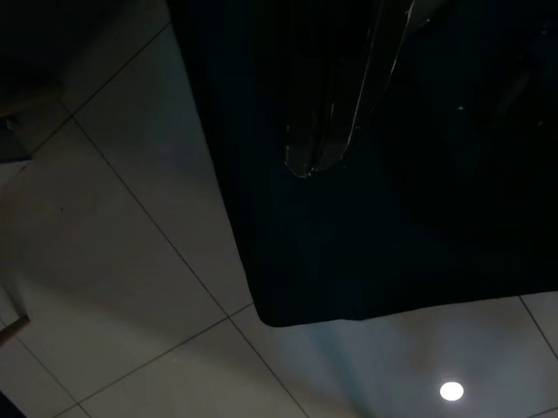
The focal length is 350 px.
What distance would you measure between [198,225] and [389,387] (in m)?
0.629

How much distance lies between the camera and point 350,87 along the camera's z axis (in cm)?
6.9

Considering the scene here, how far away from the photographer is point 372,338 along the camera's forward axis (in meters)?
0.849

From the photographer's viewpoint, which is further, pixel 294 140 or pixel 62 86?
pixel 62 86

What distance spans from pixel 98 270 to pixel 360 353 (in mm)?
709

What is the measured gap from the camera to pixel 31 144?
2.838ft

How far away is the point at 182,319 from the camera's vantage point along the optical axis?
91.5 centimetres

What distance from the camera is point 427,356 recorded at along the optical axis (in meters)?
0.838

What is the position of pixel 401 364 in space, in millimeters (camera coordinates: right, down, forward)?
(299, 371, 854)

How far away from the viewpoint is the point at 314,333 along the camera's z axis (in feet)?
2.857

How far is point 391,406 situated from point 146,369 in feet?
2.211

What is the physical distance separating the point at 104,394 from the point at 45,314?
0.956ft

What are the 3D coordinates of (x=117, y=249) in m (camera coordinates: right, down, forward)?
(-0.418, 0.091, 0.893)

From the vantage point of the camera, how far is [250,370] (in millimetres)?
927

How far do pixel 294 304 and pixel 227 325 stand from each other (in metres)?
0.191

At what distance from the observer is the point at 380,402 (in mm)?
892

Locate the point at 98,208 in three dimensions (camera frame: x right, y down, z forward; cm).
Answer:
(-45.6, -1.4, 87.6)

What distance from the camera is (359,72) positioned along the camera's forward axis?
0.218 feet

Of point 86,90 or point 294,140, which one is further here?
point 86,90

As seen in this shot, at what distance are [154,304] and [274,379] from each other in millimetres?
373

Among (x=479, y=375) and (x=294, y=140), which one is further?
(x=479, y=375)
